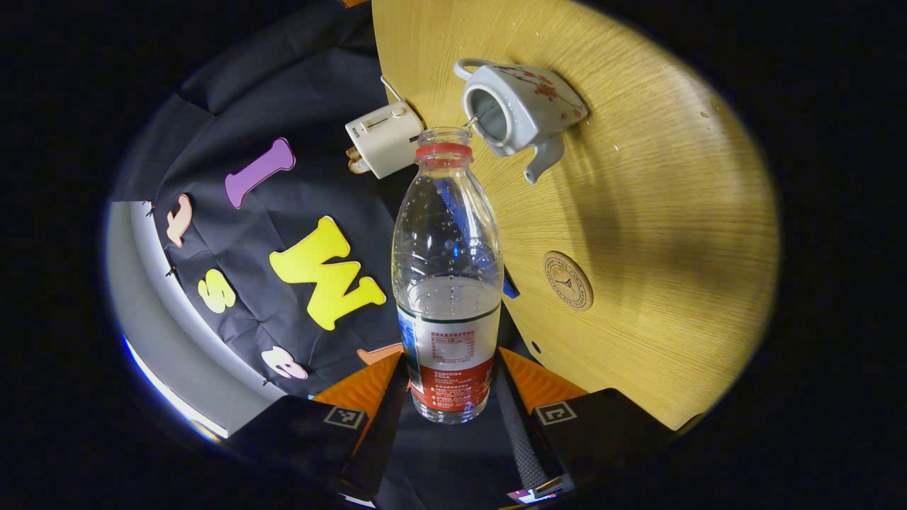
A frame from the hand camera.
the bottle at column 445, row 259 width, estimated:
53 mm
